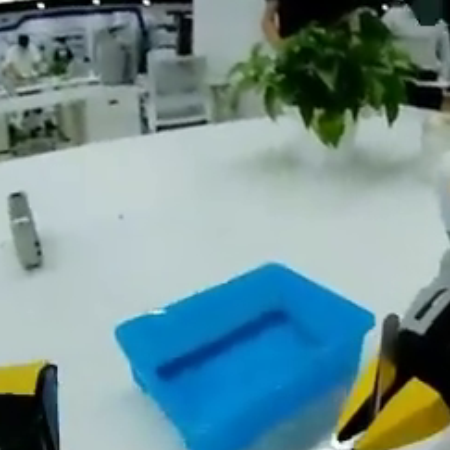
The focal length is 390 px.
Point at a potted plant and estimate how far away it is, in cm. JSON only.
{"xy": [334, 71], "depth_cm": 68.4}
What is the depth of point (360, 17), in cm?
72.6
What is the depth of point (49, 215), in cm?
56.6
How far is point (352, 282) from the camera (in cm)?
42.4
